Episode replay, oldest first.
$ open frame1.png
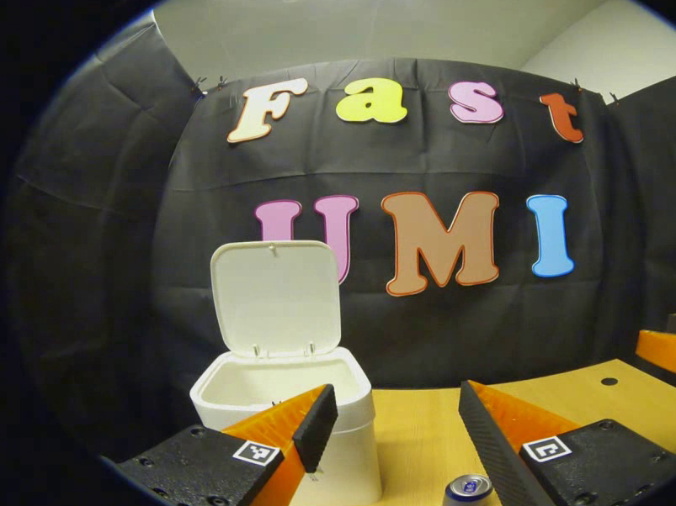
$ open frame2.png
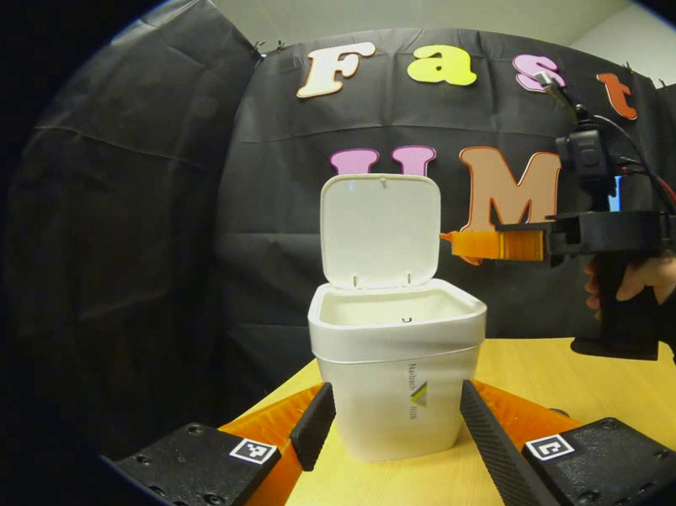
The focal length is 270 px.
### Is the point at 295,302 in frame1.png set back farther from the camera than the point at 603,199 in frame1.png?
nope

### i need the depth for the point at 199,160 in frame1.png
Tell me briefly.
Maybe 0.838 m.

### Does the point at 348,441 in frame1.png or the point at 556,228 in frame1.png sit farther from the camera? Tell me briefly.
That would be the point at 556,228 in frame1.png.

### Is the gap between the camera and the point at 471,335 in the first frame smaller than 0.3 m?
nope

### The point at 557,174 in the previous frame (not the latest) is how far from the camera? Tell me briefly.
Roughly 0.572 m from the viewpoint.

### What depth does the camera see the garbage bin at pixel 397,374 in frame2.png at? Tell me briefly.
It's roughly 0.252 m from the lens.

